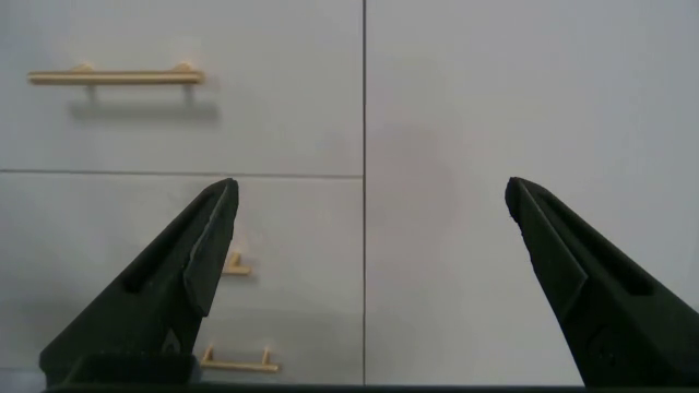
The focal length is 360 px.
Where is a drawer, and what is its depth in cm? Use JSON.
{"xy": [268, 121], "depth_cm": 35.6}
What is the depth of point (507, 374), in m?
0.643
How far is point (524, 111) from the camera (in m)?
0.340
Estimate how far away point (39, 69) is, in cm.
32.6
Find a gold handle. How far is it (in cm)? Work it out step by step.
Position in the image: (81, 75)
Edge pixels: (27, 74), (203, 74)
Span in pixels = 203 - 27 = 176 px
True span ≈ 15.4 cm
Distance from the camera = focal length · true span / span in pixels = 360 · 15.4 / 176 = 31.5 cm
